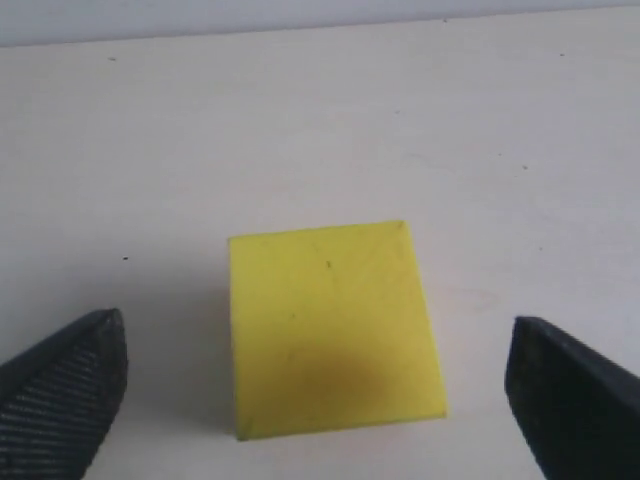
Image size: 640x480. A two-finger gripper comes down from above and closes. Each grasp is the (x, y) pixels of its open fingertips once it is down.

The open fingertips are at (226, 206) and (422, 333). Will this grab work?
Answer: No

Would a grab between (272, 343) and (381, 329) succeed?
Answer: No

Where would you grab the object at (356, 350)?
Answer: [[210, 349], [441, 324]]

